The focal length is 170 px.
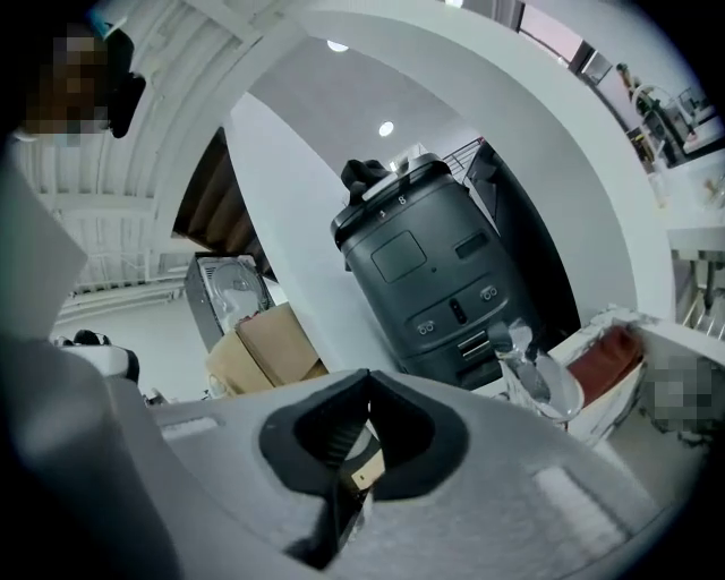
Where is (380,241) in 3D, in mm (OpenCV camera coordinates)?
(48, -151, 574)

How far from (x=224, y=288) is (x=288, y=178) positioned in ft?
3.147

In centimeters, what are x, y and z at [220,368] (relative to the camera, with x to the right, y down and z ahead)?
(-60.0, 34.2, 54.3)

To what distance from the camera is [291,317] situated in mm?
633

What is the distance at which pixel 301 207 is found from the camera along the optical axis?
3.141 ft

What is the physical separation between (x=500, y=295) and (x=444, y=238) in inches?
10.17

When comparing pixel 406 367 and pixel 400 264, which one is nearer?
pixel 400 264

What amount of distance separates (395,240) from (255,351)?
0.570 metres

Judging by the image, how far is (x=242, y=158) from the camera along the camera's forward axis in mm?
666

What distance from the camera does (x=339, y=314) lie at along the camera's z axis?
0.730 meters

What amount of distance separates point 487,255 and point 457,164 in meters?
6.730

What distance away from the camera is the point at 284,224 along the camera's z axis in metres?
0.716

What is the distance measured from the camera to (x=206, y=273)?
1.046 m

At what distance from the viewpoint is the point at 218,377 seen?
0.548 meters

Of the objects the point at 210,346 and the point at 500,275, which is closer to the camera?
the point at 500,275

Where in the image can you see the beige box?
(365, 465)

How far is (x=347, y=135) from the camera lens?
4244 mm

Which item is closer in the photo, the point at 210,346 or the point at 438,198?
the point at 438,198
